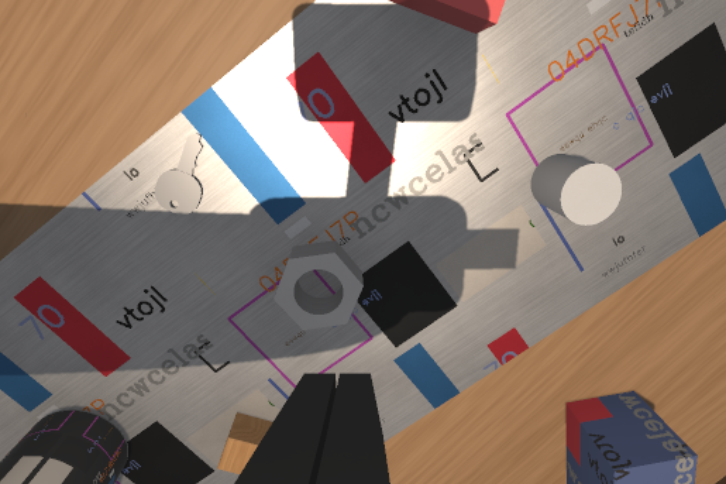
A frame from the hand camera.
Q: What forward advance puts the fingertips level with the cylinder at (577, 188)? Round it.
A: It's 0.11 m.
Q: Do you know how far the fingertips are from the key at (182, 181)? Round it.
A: approx 0.16 m
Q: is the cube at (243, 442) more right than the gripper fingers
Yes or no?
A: no
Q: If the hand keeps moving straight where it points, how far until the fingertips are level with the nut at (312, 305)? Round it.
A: Around 0.13 m forward.
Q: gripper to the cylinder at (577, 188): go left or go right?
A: The answer is right.
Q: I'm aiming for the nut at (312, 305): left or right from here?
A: Left, judging by the image.
